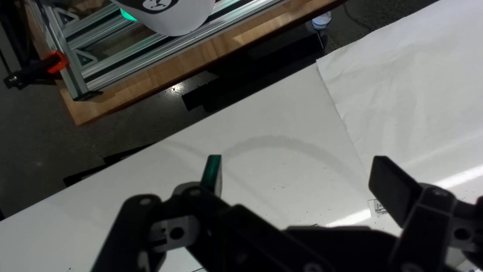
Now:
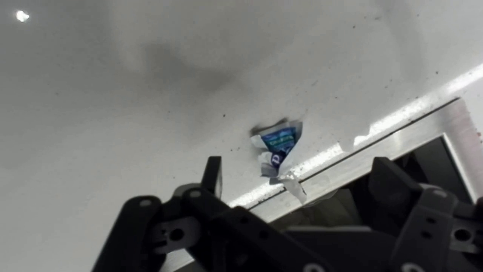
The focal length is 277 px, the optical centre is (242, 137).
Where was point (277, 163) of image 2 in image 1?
hidden
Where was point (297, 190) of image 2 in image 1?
hidden
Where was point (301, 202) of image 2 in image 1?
hidden
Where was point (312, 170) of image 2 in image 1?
hidden
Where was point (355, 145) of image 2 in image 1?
hidden
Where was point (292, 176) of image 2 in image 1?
hidden
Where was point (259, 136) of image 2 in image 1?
hidden
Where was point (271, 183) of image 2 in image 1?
hidden
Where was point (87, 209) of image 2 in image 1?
hidden
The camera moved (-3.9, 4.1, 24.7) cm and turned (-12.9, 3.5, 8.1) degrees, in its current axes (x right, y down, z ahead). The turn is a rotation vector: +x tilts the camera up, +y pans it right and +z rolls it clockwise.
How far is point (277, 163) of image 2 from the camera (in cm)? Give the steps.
In image 1: hidden, so can't triangulate
Estimated depth ≈ 18.1 cm
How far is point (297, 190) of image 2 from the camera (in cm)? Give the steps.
In image 1: hidden, so can't triangulate
Estimated depth ≈ 19.3 cm
